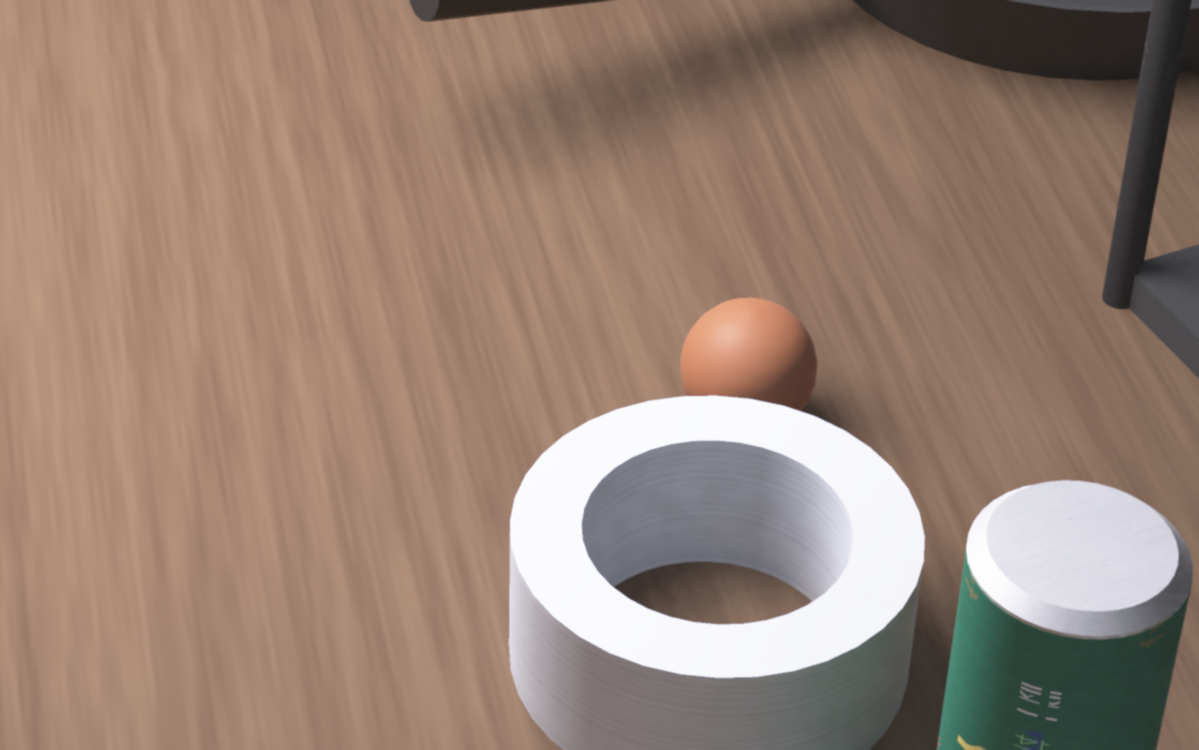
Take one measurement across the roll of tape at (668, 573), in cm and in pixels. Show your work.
True span ≈ 11.3 cm
Endpoints: (510, 573), (921, 573)
Span in the image = 921 - 510 = 411 px
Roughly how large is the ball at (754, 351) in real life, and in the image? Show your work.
True span ≈ 4.1 cm
Endpoints: (684, 342), (816, 360)
Span in the image = √((816 - 684)² + (360 - 342)²) = 133 px
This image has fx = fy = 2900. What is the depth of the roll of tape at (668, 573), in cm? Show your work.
Distance = focal length × true span / span in the image = 2900 × 11.3 / 411 = 79.7 cm
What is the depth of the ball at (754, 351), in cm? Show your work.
Distance = focal length × true span / span in the image = 2900 × 4.1 / 133 = 89.4 cm
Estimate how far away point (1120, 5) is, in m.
1.107
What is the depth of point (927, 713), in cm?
82.2
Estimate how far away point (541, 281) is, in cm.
97.1
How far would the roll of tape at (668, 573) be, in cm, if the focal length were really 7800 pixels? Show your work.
Distance = focal length × true span / span in the image = 7800 × 11.3 / 411 = 214.5 cm
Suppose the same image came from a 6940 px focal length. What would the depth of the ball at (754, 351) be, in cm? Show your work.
Distance = focal length × true span / span in the image = 6940 × 4.1 / 133 = 213.9 cm
